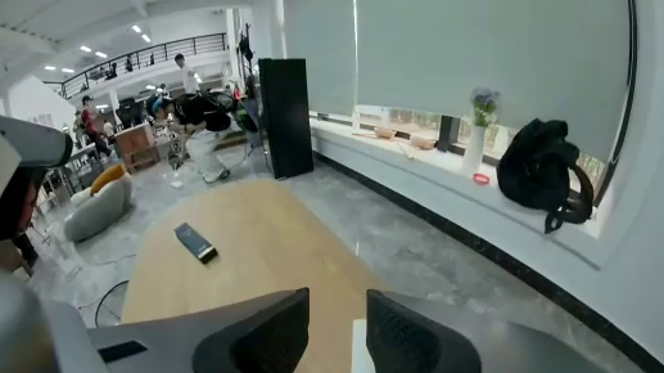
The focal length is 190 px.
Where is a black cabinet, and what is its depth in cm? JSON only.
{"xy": [285, 117], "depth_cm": 152.2}
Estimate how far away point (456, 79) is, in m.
0.860
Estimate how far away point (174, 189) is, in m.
1.716
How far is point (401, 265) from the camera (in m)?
0.879
